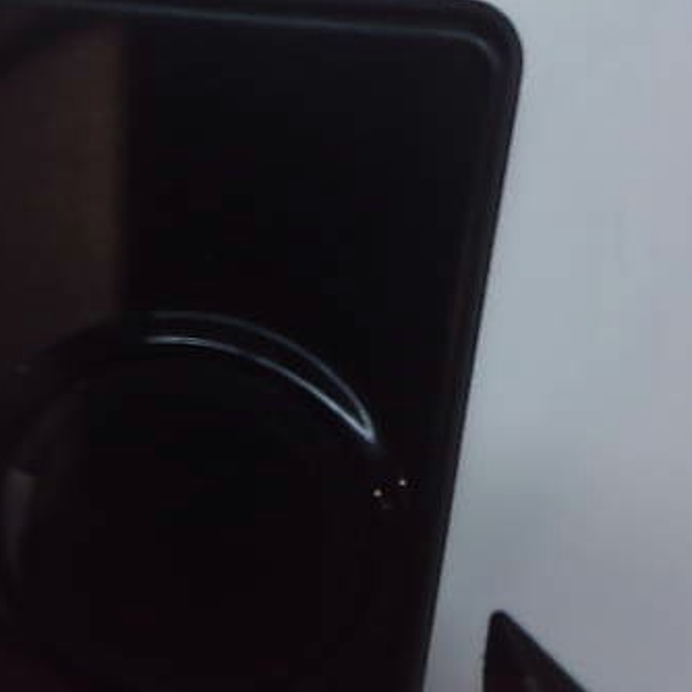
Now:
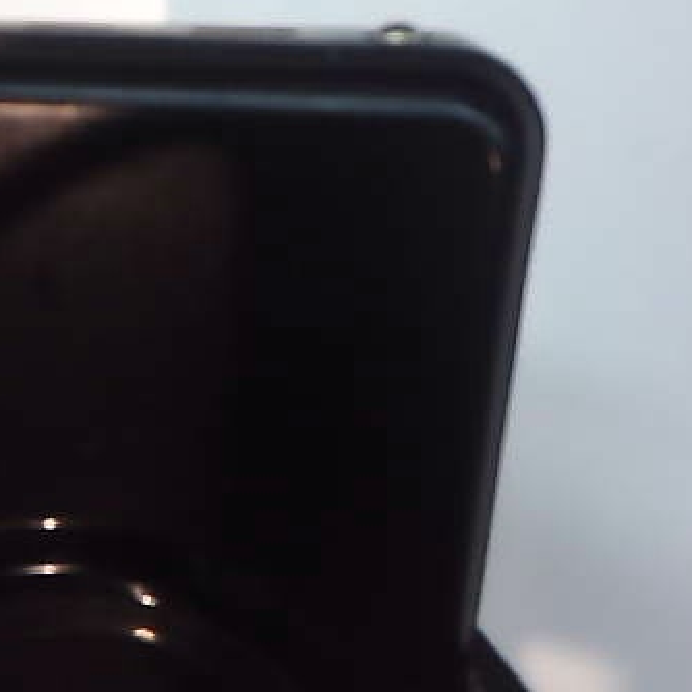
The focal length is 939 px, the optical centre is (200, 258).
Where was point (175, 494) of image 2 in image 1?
moved
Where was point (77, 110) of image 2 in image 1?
moved
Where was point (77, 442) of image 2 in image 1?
moved
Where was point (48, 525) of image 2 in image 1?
moved
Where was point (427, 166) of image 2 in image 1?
on the gripper
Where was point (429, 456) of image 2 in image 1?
on the gripper
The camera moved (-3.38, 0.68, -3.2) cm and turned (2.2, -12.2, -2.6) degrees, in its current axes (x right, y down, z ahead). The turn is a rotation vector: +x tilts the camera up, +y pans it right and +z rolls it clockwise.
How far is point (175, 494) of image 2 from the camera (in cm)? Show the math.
Same point in image 1: it moved, so can't triangulate
Depth: about 7.6 cm
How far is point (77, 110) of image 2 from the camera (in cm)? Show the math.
Same point in image 1: it moved, so can't triangulate
Depth: about 7.0 cm
